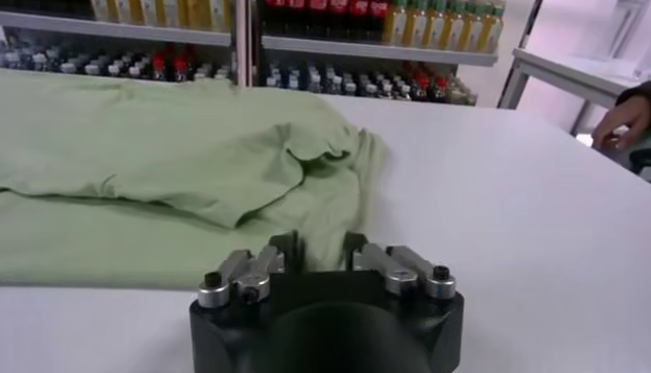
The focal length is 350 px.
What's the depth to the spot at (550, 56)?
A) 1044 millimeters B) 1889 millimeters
A
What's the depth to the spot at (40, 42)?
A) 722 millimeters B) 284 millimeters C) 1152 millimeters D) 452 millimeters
C
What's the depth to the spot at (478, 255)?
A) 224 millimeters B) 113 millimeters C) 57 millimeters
A
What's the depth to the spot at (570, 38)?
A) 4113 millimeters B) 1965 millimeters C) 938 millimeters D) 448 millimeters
B
